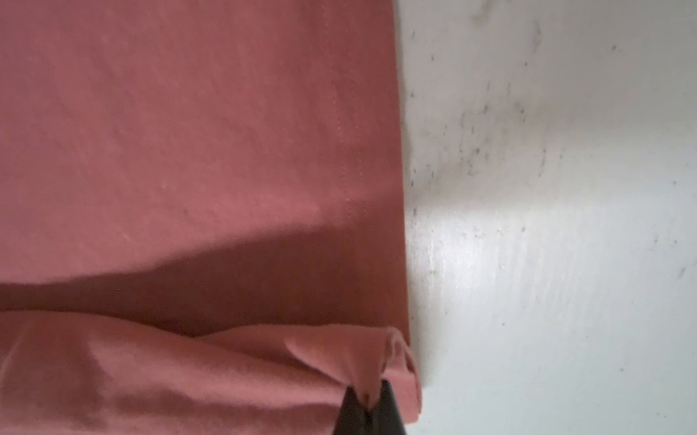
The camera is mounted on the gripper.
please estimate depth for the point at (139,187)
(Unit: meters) 0.127 meters
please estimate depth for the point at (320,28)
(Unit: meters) 0.105 meters
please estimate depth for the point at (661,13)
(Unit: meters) 0.096 meters
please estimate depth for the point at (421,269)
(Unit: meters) 0.137 meters
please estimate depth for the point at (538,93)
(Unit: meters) 0.108 meters
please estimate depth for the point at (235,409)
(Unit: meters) 0.152 meters
